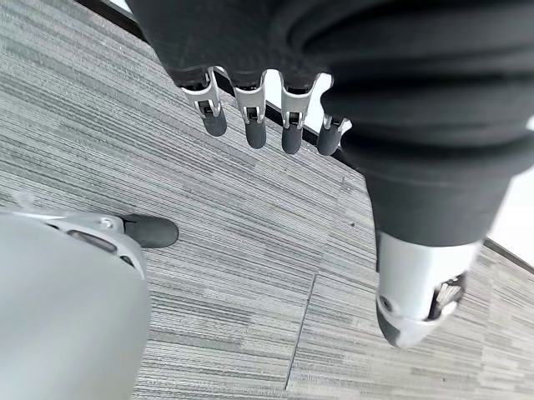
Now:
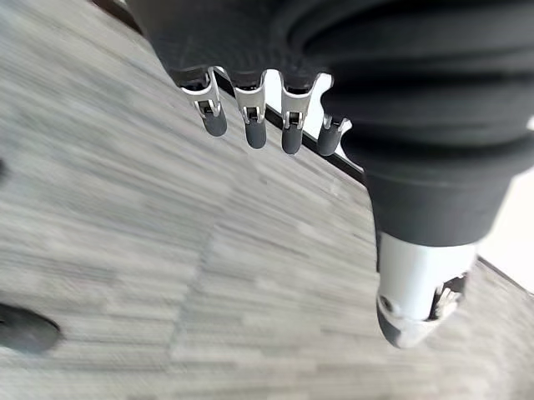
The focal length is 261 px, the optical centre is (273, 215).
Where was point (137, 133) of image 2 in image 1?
[259, 195]
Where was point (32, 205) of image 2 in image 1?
[191, 259]
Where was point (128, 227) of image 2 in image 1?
[255, 273]
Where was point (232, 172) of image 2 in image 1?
[328, 221]
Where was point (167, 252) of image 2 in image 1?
[282, 295]
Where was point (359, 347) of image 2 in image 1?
[448, 387]
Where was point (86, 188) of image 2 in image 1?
[226, 243]
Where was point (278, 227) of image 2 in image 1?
[367, 267]
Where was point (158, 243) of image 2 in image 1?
[276, 287]
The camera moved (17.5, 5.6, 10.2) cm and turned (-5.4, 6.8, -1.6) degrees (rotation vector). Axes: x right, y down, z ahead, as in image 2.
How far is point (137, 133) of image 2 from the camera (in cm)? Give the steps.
Same point in image 1: (259, 195)
Lens distortion: small
With the camera's turn undone = (259, 195) rotated by (5.4, -6.8, 1.6) degrees = (228, 169)
Parallax in x = 228 - 137 = 91 px
Pixels from centre = 228 - 273 = -45 px
Depth = (focal length × move right - pixels from centre × move ahead) / parallax = (261 × 17.5 - (-45) × 10.2) / 91 = (4567.5 - (-459)) / 91 = 5026.5 / 91 = 55.2 cm
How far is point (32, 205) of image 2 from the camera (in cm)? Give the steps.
Same point in image 1: (191, 259)
Lens distortion: small
With the camera's turn undone = (191, 259) rotated by (5.4, -6.8, 1.6) degrees = (156, 233)
Parallax in x = 156 - 32 = 124 px
Pixels from centre = 156 - 273 = -117 px
Depth = (focal length × move right - pixels from centre × move ahead) / parallax = (261 × 17.5 - (-117) × 10.2) / 124 = (4567.5 - (-1193.4)) / 124 = 5760.9 / 124 = 46.5 cm
